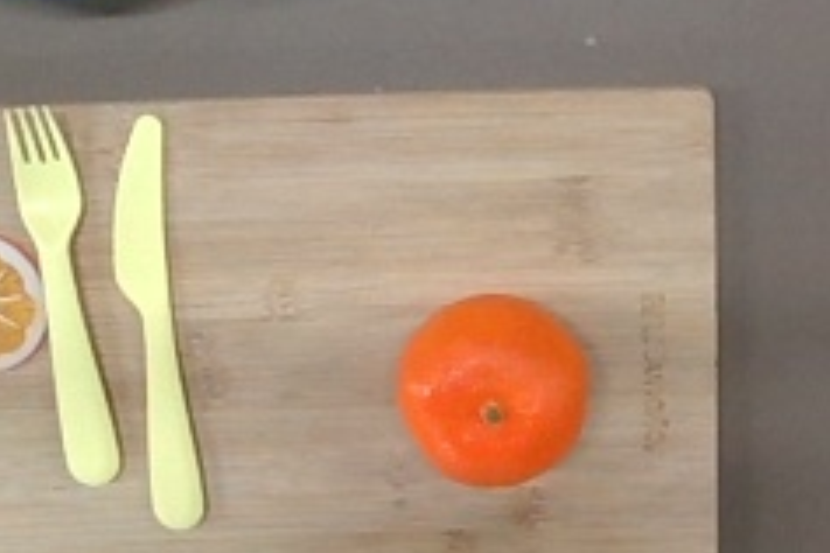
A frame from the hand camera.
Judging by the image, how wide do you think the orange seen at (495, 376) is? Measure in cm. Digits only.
7.2

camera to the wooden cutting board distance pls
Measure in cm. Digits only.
55.6

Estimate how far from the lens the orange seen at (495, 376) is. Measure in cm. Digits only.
51.0

